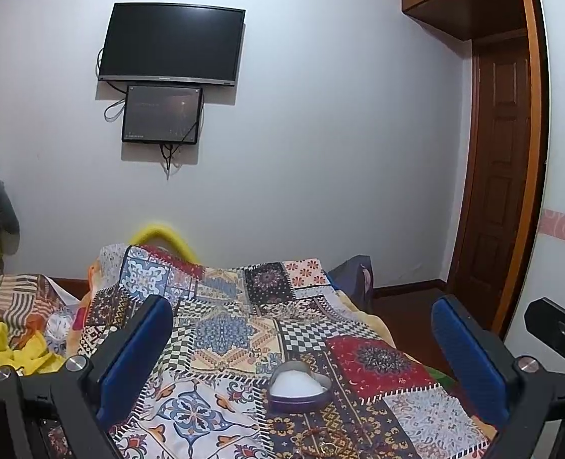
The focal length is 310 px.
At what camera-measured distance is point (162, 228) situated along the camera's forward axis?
155.0cm

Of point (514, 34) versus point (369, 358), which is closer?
point (369, 358)

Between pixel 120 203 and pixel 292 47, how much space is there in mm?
1267

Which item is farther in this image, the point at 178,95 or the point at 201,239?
the point at 201,239

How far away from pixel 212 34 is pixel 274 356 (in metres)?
1.490

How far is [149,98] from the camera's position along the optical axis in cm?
132.3

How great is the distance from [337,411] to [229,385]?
0.174 m

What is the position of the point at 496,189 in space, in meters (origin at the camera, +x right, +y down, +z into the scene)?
(1.446, -0.255, 1.726)

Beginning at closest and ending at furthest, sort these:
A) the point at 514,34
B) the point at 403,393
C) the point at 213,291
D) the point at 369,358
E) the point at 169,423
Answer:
the point at 169,423, the point at 403,393, the point at 369,358, the point at 213,291, the point at 514,34

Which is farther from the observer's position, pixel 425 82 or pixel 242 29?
pixel 425 82

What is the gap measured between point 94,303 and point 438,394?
31.52 inches

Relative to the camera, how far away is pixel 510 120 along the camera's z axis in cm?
154.8

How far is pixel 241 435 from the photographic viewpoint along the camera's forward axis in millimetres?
342

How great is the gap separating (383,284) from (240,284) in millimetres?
1413

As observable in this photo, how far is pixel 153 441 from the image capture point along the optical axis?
286mm

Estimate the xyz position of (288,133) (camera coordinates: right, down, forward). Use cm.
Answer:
(2.9, -52.3, 164.1)

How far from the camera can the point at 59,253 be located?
1.423m

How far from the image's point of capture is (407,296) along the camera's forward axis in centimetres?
215.2

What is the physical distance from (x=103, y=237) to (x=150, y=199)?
1.136 feet

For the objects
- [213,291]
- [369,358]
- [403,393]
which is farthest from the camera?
[213,291]

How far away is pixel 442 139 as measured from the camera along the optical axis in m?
1.954

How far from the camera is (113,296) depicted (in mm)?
691

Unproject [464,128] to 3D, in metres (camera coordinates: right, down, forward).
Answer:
(1.367, -0.749, 1.958)
